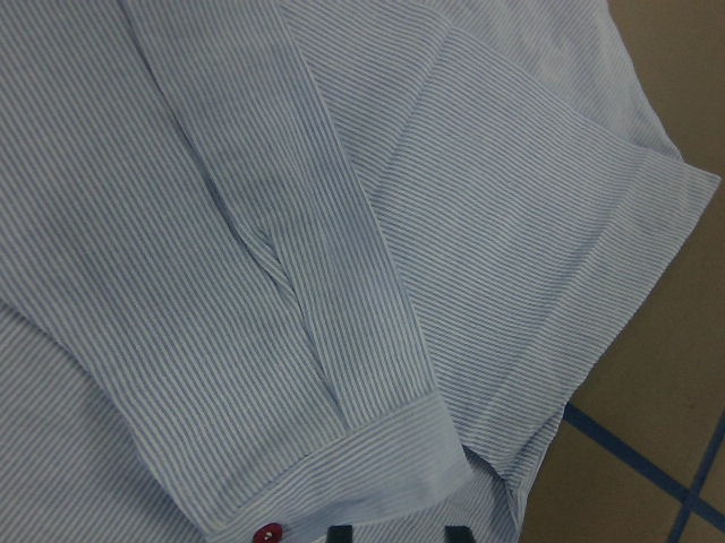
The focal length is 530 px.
Which is farther away in this picture, point x=441, y=225 or point x=650, y=123?
Point x=650, y=123

What depth does the camera see point x=43, y=266 at? Roughly is fine.
201 millimetres

Point x=621, y=93 — depth? Roughly is fine.
318 millimetres

